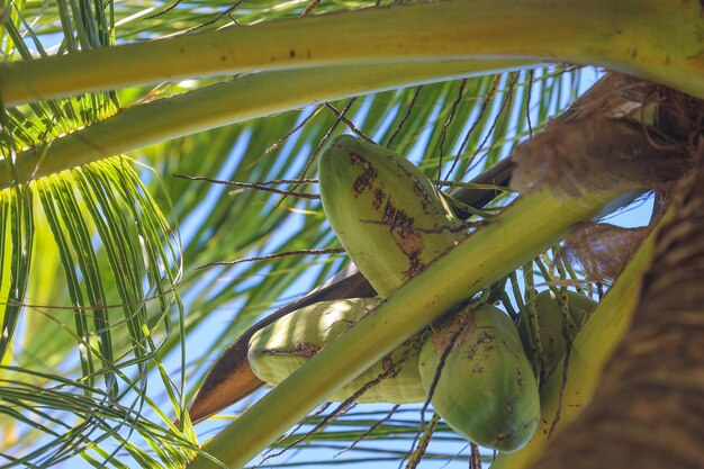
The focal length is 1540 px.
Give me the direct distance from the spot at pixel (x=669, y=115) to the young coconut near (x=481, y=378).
~0.47 meters
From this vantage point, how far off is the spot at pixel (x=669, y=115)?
It's roughly 2.12 meters from the lens.
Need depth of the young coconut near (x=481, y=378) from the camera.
Looks like 2.26 meters.
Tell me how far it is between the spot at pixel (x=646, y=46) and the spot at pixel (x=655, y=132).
Approximately 0.17 meters.
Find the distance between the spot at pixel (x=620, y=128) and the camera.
2.08 meters.
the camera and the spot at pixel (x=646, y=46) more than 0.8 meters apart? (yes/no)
Yes
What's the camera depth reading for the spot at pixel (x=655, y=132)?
Estimated at 2.11 meters.
